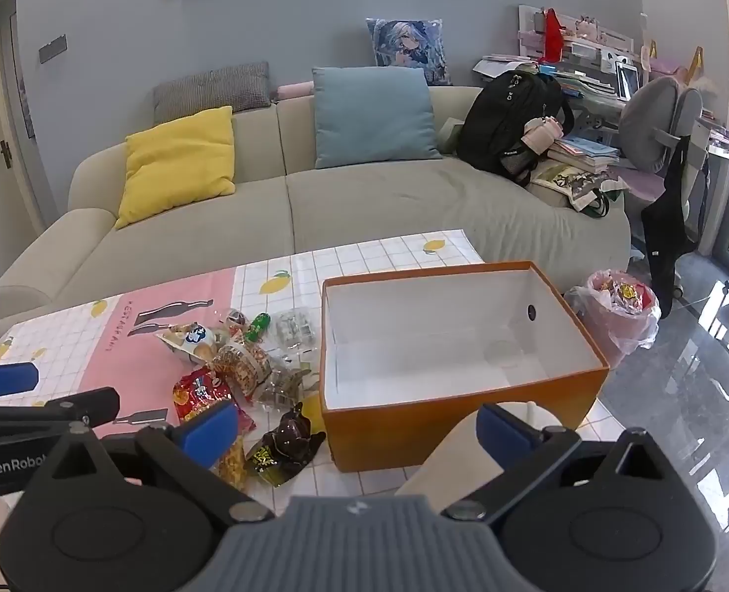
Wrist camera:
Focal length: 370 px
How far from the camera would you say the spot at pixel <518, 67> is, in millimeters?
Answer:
1222 millimeters.
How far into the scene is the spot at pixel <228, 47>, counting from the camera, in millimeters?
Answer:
1225 millimeters.
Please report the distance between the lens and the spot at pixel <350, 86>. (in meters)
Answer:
1.213 meters.
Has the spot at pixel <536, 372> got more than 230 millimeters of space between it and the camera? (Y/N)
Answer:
Y.
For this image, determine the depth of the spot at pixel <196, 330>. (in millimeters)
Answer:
507 millimeters.
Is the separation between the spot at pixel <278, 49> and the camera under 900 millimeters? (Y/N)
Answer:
N.
